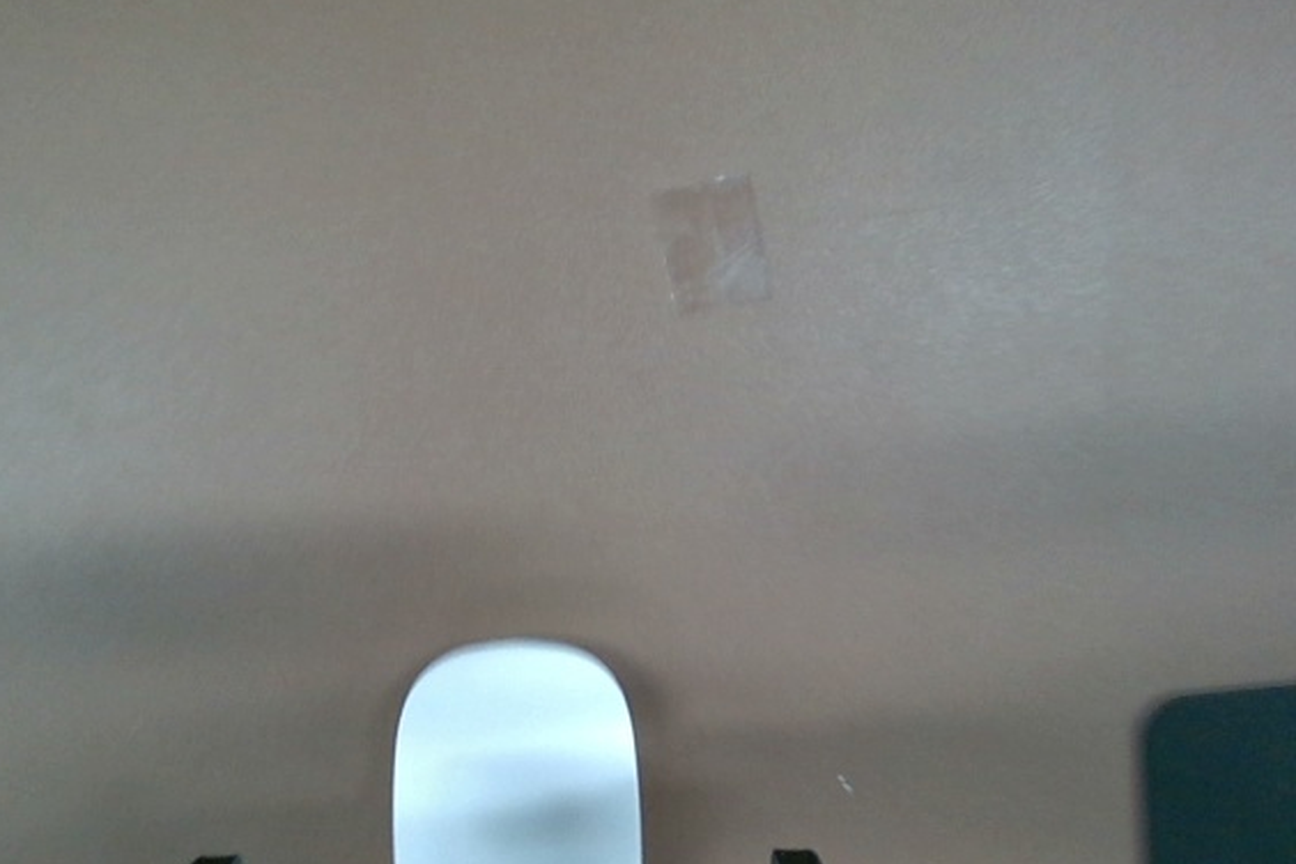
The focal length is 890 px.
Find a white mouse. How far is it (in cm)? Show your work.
Location: (518, 810)
Opposite edges: (396, 857), (639, 857)
Apparent size = 639 - 396 = 243 px
Physical size ≈ 5.7 cm
Depth = focal length * physical size / apparent size = 890 * 5.7 / 243 = 20.9 cm
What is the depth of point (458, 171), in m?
0.205
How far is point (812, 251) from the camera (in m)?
0.206
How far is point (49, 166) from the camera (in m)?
0.207
